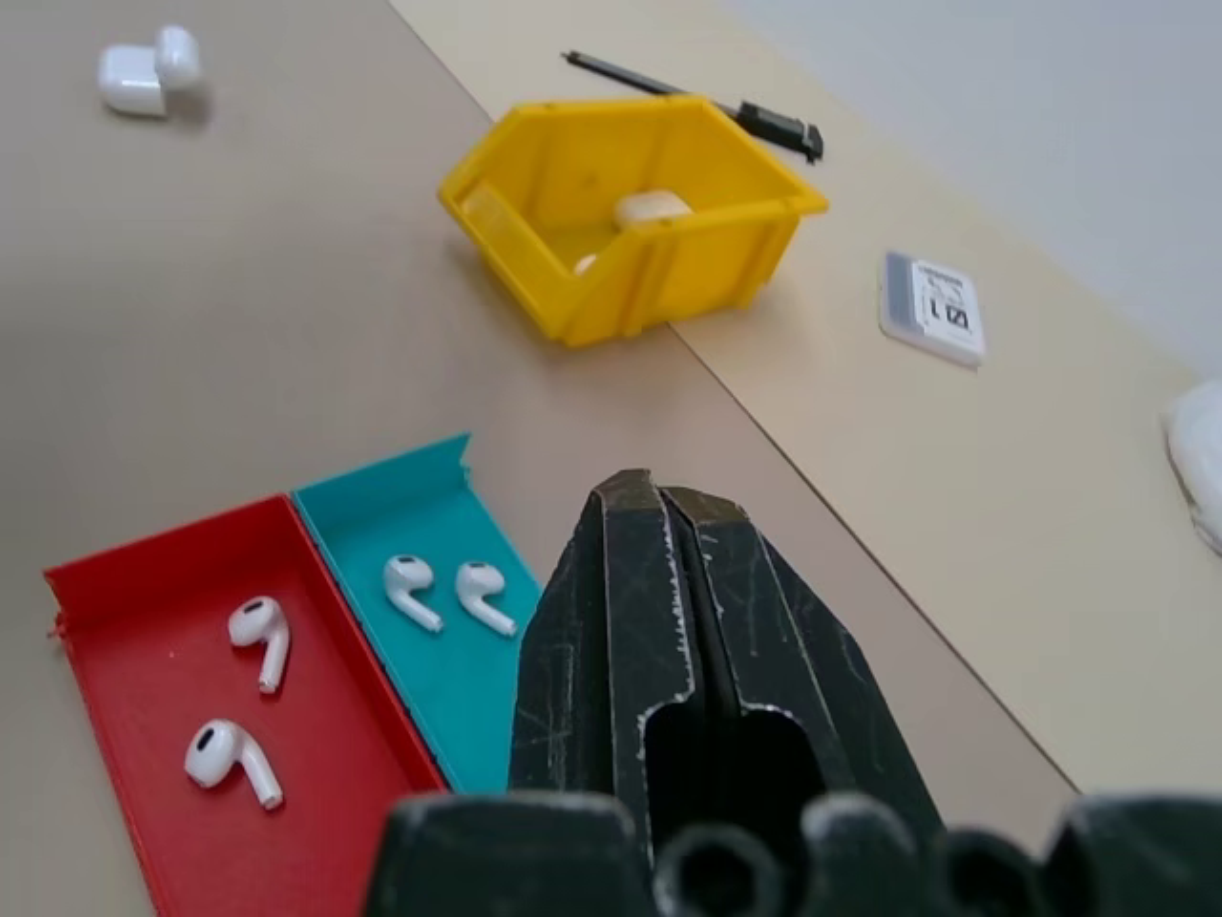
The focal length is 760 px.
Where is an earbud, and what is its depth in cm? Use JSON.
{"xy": [222, 744], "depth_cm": 21.6}
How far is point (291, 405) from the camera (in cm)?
31.3
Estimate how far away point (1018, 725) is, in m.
0.304
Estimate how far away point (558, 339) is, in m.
0.386
